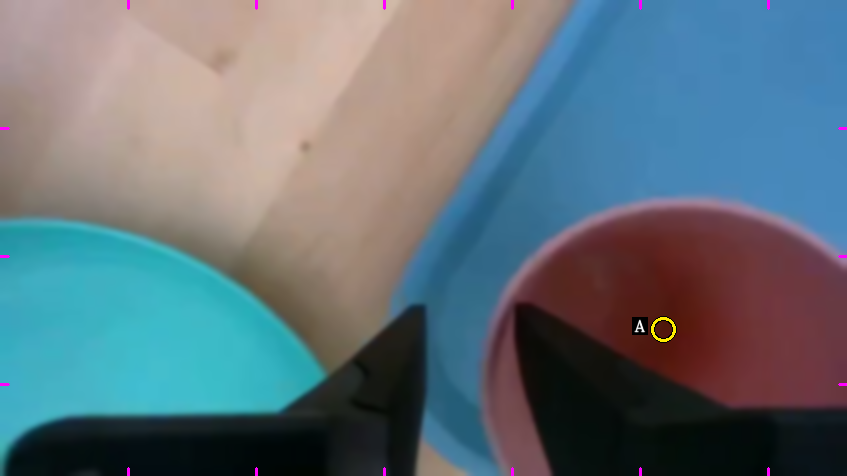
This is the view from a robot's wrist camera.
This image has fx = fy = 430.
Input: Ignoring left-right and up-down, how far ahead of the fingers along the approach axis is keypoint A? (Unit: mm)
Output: 28mm
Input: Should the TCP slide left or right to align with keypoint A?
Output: right
